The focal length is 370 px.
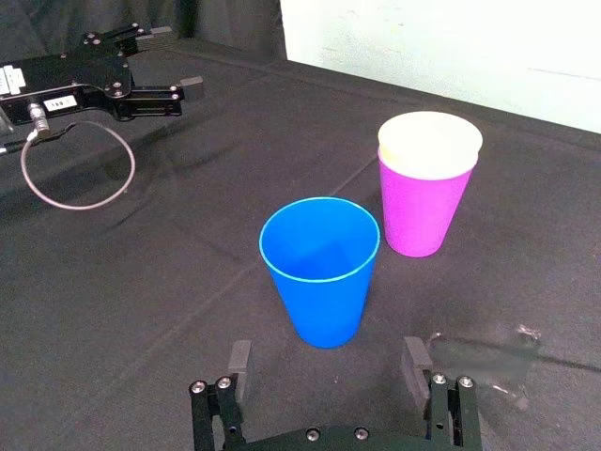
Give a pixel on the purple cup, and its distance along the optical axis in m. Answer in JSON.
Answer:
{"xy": [423, 211], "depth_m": 0.244}

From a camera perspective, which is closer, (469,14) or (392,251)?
(392,251)

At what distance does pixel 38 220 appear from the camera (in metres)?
0.36

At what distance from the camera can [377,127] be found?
43.2 centimetres

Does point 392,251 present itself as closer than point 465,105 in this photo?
Yes

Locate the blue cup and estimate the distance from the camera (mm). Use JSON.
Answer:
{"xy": [321, 268], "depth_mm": 253}

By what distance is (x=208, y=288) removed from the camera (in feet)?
0.93

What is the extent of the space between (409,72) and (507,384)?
0.71 meters

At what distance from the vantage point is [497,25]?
61.3 centimetres

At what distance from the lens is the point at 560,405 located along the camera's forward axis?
0.660 ft

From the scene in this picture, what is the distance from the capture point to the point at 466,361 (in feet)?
0.73

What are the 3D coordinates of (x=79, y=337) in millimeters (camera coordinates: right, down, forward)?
(-160, 76, 260)

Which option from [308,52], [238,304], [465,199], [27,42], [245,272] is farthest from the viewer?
[308,52]

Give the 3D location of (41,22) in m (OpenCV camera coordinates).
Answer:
(-0.437, -0.349, 0.611)

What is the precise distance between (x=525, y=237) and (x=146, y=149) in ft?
1.34

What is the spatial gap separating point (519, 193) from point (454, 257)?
0.11 meters

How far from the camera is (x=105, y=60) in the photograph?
30.3 centimetres

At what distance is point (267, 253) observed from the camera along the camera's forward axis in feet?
0.66

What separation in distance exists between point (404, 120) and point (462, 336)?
0.15 m
